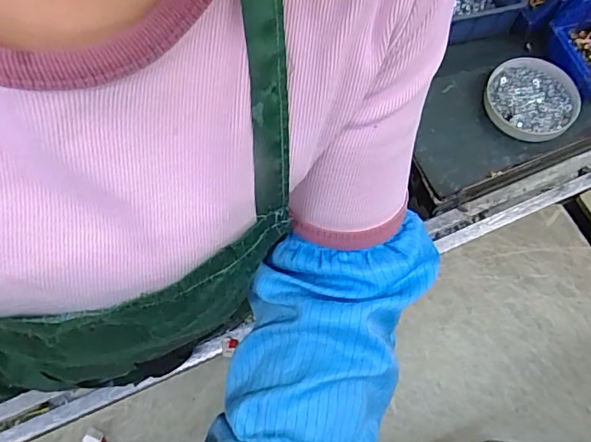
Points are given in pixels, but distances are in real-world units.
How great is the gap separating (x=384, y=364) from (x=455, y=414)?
8.96 inches

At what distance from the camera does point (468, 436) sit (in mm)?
452

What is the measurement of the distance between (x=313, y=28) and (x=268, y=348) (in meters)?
0.184

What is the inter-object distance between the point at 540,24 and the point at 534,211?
22.6 centimetres

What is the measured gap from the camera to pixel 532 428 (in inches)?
17.69

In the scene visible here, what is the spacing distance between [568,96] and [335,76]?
0.460 metres

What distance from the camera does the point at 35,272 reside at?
8.75 inches

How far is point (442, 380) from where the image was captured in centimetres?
47.2

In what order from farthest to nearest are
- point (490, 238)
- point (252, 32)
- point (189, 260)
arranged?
point (490, 238) > point (189, 260) > point (252, 32)

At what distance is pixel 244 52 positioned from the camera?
19.0 centimetres

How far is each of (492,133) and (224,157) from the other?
425 millimetres

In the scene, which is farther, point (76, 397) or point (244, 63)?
point (76, 397)

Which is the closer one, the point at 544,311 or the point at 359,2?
the point at 359,2

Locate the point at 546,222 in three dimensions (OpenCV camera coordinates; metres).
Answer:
(0.275, 0.001, 0.525)

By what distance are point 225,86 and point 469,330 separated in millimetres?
387

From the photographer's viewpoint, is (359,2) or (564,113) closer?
(359,2)

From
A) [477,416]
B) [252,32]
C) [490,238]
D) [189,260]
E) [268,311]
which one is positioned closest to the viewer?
[252,32]

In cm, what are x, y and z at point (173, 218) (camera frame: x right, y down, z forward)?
(-5.2, -0.2, 22.1)

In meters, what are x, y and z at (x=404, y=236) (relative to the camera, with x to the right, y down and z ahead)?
(0.066, 0.009, 0.293)

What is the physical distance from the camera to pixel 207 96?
0.199m

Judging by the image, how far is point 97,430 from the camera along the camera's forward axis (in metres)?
0.462

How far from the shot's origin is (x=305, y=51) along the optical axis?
19.5cm

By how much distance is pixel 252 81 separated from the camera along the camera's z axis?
19.6cm
